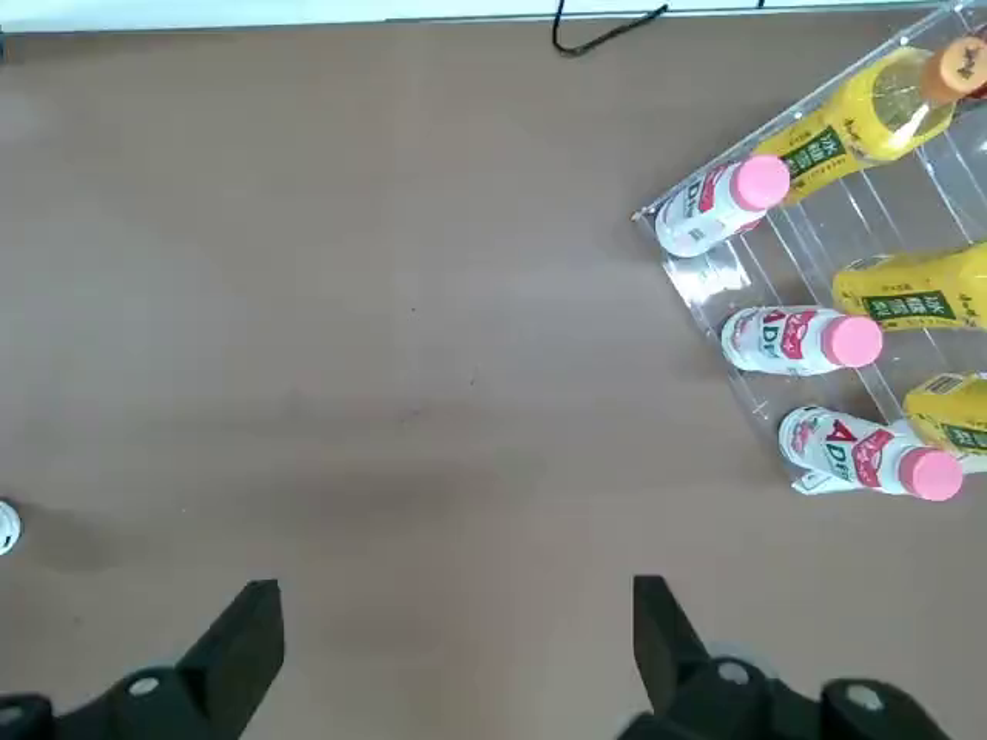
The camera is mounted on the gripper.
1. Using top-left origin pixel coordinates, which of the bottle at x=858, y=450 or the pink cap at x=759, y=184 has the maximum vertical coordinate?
the bottle
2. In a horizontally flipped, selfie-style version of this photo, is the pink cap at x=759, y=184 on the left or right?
left
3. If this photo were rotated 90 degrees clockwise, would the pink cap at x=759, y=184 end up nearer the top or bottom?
bottom
